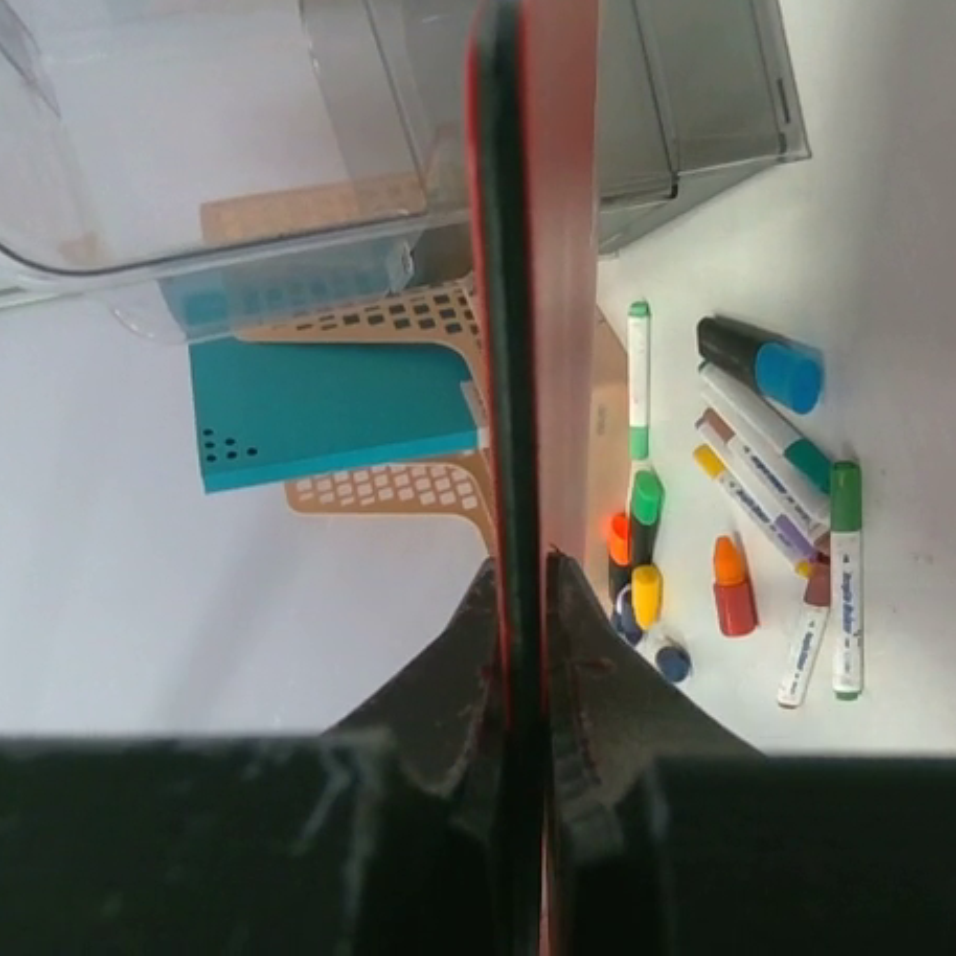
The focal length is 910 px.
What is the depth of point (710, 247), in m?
0.48
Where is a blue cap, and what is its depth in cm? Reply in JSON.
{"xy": [789, 369], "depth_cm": 40.0}
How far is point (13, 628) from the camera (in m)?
0.95
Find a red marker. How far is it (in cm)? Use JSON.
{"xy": [733, 595], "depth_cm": 52.4}
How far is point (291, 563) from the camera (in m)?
1.02
